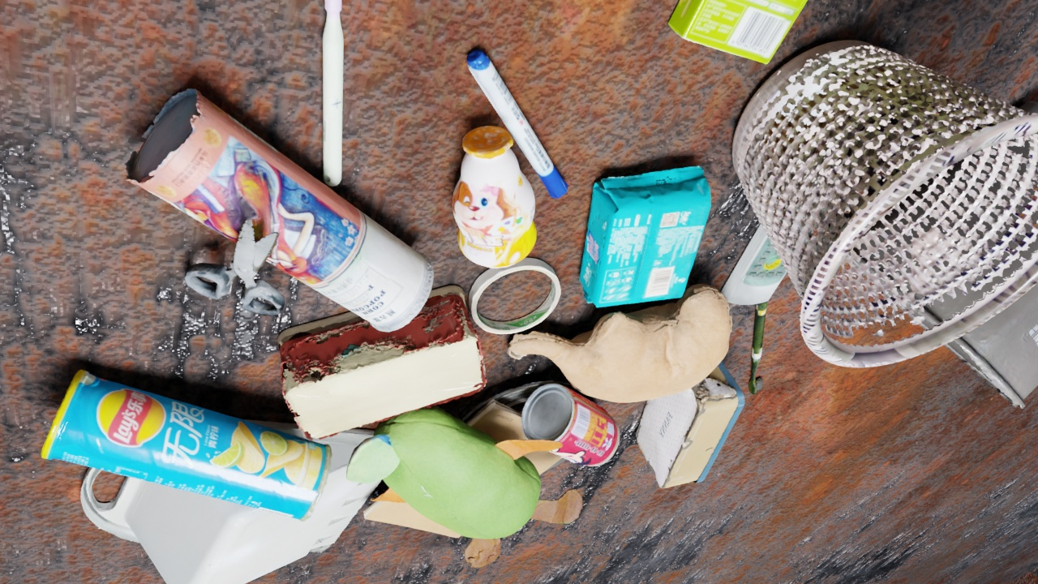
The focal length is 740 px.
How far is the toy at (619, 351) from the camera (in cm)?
74.3
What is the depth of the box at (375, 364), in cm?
64.7
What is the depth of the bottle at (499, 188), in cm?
56.2
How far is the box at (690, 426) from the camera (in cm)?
86.2
